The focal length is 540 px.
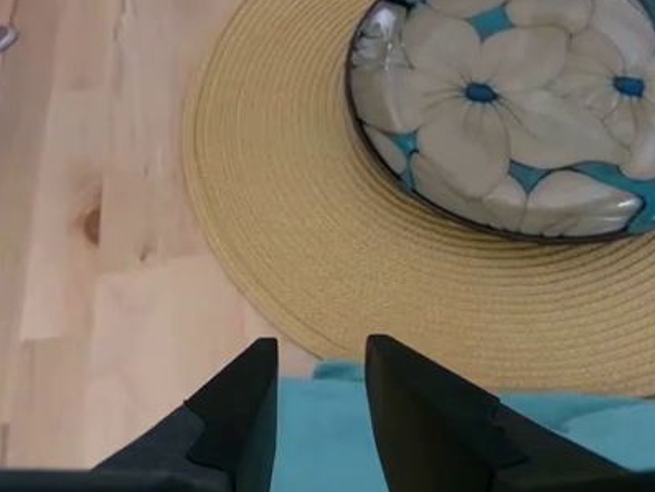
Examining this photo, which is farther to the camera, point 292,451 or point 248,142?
point 248,142

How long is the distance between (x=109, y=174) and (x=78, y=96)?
7.4 centimetres

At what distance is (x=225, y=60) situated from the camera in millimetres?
366

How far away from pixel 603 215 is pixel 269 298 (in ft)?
0.575

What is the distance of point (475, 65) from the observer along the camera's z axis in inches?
13.42

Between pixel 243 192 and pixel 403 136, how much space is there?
9.9 centimetres

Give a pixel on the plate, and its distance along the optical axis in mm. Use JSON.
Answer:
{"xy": [556, 89], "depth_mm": 329}

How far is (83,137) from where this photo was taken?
34.8 centimetres

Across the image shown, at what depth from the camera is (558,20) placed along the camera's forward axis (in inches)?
13.76

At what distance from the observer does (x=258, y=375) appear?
0.273 ft

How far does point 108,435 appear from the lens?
0.264m

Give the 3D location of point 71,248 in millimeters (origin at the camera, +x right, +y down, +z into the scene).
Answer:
(-156, 1, 312)

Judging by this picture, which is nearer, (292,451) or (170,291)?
(292,451)

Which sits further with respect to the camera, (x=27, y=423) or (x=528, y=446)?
(x=27, y=423)

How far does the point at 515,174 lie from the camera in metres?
0.306

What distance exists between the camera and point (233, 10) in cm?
38.6

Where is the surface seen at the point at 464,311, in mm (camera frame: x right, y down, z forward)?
(70, 34, 282)

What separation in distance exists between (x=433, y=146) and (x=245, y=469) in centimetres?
27.8
